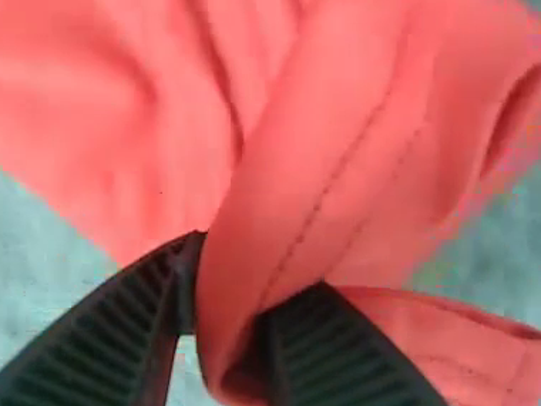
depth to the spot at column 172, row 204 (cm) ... 18
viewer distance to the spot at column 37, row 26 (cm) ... 16
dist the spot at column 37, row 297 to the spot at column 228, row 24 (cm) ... 11
